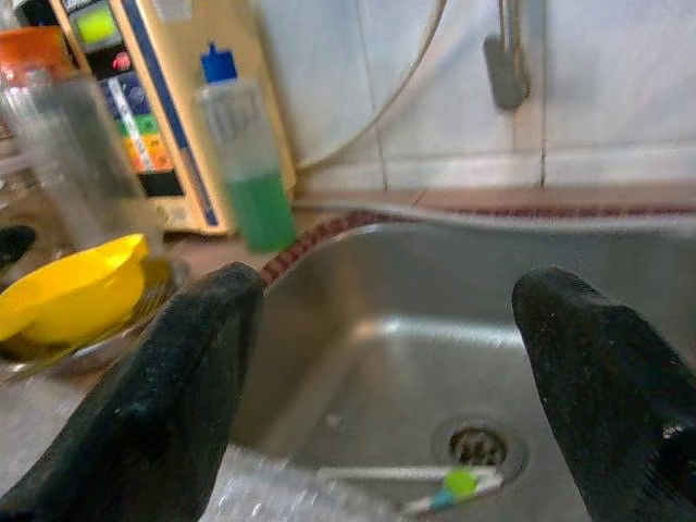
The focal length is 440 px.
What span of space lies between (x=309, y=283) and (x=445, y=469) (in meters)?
0.222

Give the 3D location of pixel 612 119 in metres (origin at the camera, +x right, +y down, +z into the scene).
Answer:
(0.259, -0.132, 0.423)

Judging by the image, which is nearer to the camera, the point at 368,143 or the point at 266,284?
the point at 266,284

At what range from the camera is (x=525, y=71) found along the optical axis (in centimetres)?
43.5

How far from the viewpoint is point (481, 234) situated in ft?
1.445

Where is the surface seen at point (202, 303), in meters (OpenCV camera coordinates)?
(-0.025, 0.008, 0.074)

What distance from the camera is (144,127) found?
1.492ft

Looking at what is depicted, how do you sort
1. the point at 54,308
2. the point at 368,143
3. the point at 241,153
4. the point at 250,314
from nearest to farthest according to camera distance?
the point at 250,314 < the point at 54,308 < the point at 241,153 < the point at 368,143

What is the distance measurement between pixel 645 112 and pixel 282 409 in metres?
0.451

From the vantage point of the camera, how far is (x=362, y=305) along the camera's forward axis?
520 mm

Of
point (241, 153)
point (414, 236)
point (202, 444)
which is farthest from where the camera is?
point (414, 236)

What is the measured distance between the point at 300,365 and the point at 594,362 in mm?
414

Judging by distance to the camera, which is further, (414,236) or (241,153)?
(414,236)

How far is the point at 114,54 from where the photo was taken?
16.81 inches

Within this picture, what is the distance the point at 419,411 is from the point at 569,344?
38.7 cm

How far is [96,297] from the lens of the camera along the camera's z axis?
33.2cm

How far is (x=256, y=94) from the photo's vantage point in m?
0.409

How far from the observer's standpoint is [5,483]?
22.6 cm

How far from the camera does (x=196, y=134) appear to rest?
1.416 feet

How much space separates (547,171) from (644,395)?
46.2cm

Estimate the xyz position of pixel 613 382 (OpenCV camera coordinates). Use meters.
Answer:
(0.039, 0.019, 0.064)

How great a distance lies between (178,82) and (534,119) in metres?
0.358

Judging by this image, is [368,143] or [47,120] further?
[368,143]
